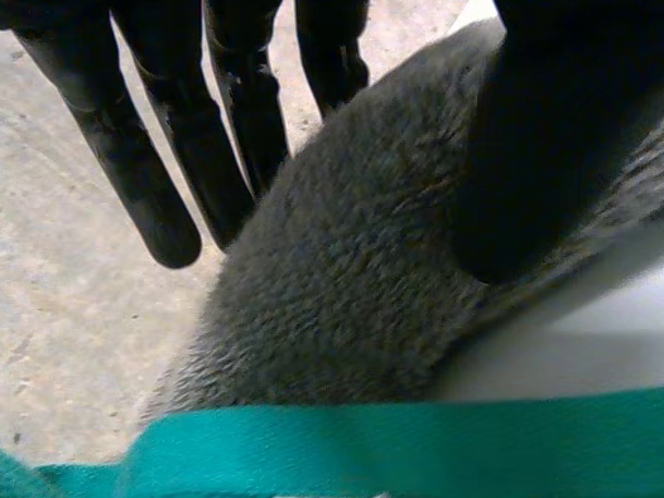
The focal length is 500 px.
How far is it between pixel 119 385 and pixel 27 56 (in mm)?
314

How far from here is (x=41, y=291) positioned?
0.410 m

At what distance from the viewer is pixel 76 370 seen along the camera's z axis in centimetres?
40.7

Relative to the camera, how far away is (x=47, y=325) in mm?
406

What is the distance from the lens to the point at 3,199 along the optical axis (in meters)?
0.414

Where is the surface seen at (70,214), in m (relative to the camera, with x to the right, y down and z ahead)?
(-0.234, -0.030, 0.436)

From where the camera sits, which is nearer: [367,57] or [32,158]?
[32,158]

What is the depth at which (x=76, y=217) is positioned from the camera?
0.438m

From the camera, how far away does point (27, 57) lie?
0.453 metres

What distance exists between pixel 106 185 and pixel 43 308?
0.410ft

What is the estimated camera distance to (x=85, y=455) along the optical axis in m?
0.395

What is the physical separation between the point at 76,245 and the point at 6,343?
99mm

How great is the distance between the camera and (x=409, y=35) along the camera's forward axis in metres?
0.702

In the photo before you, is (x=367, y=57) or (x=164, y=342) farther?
(x=367, y=57)

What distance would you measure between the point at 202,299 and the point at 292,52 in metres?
0.319

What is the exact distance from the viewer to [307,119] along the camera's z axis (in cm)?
58.5

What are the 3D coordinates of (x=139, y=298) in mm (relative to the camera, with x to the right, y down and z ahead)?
(-177, 45, 447)

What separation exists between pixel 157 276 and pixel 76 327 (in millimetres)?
82

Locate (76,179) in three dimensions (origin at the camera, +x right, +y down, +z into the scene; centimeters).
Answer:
(-23.3, -6.3, 44.7)

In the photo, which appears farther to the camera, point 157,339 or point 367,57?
point 367,57

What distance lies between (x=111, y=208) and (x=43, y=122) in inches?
3.82
